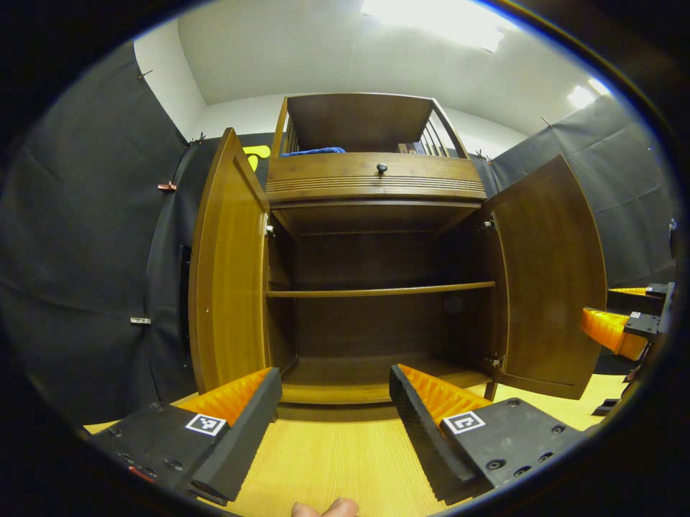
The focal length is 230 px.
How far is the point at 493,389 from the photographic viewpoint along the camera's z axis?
0.389 metres

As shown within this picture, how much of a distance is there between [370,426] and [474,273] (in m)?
0.529

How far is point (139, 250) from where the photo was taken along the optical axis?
0.682 metres

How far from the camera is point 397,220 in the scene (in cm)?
68.7

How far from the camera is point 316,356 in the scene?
0.816 meters

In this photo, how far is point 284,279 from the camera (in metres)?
0.681

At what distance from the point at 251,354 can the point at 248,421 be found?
317 millimetres

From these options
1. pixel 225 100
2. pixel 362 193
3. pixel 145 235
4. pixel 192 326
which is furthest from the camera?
pixel 225 100

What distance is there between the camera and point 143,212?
0.691 m

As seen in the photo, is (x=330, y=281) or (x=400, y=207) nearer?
(x=400, y=207)

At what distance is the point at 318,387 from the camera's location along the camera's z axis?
518mm

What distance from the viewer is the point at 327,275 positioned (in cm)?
87.9

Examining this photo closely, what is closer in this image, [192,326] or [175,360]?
[192,326]

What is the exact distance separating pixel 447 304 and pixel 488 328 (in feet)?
1.037

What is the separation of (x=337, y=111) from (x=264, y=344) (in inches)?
36.73

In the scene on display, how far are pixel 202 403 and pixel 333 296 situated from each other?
398mm

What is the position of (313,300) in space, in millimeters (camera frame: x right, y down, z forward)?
(-119, 183, 862)

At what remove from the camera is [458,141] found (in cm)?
56.6

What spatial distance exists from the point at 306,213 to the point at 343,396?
0.533 metres

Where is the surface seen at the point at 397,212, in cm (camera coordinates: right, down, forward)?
(14.2, -14.0, 60.1)

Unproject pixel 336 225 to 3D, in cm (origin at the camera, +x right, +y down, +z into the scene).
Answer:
(-2.7, -12.4, 75.7)

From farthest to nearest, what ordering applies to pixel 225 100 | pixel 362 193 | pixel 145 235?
pixel 225 100 → pixel 145 235 → pixel 362 193

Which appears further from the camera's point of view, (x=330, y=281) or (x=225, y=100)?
(x=225, y=100)
